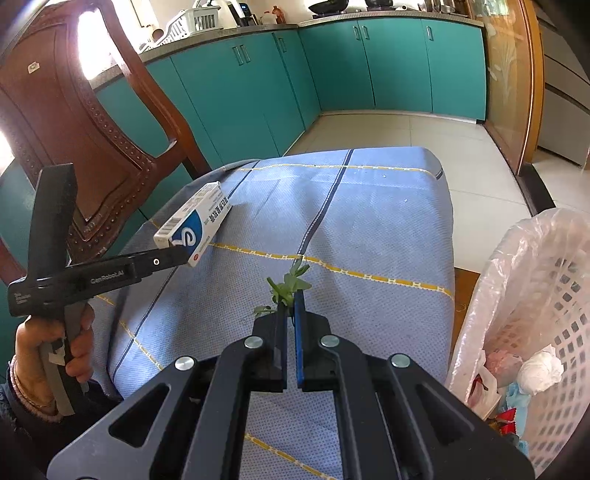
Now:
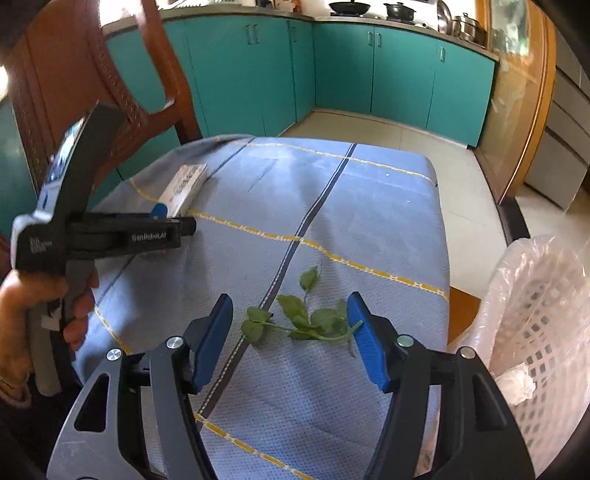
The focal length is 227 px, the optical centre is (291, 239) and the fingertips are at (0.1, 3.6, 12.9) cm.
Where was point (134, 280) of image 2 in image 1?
[165, 309]
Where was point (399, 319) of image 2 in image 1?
[398, 321]
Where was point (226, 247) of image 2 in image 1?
[238, 272]
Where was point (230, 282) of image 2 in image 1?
[243, 303]
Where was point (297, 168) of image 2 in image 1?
[298, 185]
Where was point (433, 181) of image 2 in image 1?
[434, 172]
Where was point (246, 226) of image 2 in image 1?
[255, 250]
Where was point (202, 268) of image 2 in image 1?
[218, 293]
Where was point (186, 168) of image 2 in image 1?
[196, 203]
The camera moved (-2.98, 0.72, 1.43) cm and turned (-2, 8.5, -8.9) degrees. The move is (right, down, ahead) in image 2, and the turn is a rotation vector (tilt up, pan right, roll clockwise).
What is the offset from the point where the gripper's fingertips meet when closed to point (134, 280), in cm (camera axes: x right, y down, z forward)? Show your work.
In image 1: (165, 309)
Lens distortion: too large to triangulate
Estimated depth ≈ 18.1 cm
Right of the camera ≈ -15.4 cm
Down from the camera ≈ 4.0 cm
From the fingertips = (right, down, depth) - fingertips = (-15.4, 4.0, 18.1) - (0.1, 3.6, 12.9) = (-15.5, 0.4, 5.2) cm
Between the fingers? no
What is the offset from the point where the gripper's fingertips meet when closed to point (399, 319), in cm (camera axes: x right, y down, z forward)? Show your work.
In image 1: (398, 321)
Lens distortion: large, but it has little effect on this depth
Without the rotation = (398, 321) rotated by (2, -8.5, 8.9) degrees = (346, 320)
Disparity in x = 346 - 399 = -53 px
Pixels from centre = 346 - 291 = 55 px
Depth = (focal length * move right - pixels from centre * move ahead) / disparity = (227 * (-2.98) - 55 * 1.43) / (-53) = (-676.46 - 78.65) / (-53) = -755.11 / (-53) = 14.2 cm
Right of the camera ≈ 7.7 cm
Down from the camera ≈ 5.7 cm
From the fingertips = (right, down, depth) - fingertips = (7.7, 5.7, 14.2) - (0.1, 3.6, 12.9) = (7.6, 2.1, 1.3) cm
Between the fingers? no
